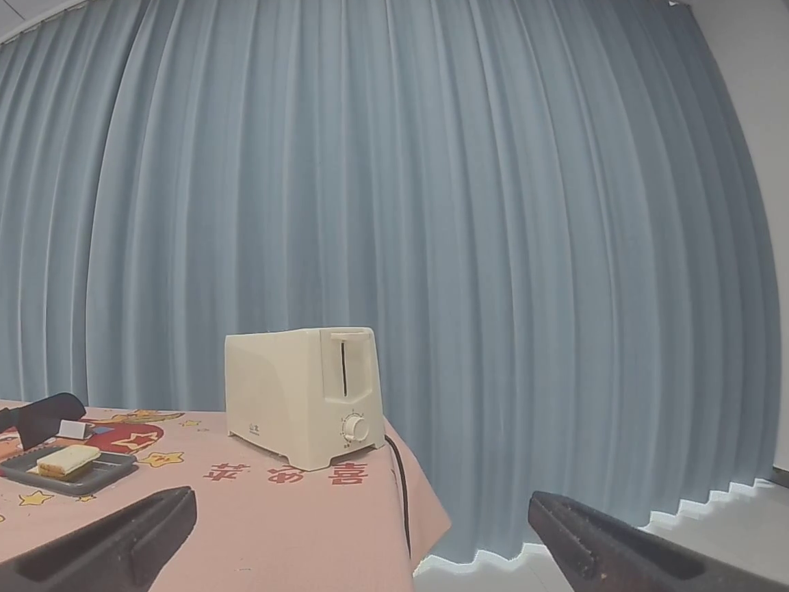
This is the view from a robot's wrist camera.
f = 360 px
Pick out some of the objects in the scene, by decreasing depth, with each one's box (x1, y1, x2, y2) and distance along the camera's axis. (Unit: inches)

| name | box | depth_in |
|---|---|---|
| cream toaster | [224, 327, 385, 470] | 15.3 |
| bread slice | [36, 444, 101, 480] | 11.9 |

